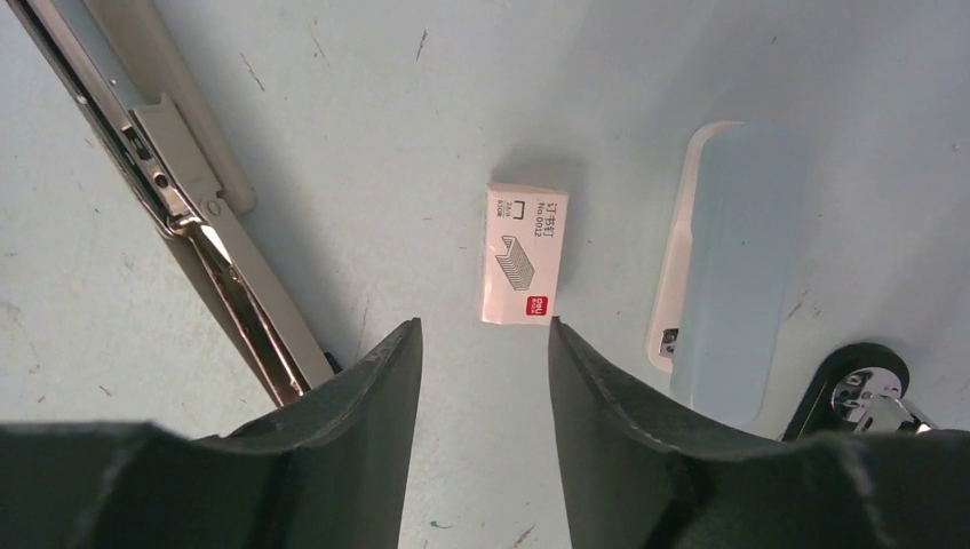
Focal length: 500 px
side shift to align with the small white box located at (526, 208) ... Right 1.6 centimetres
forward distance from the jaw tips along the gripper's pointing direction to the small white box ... 5.4 centimetres
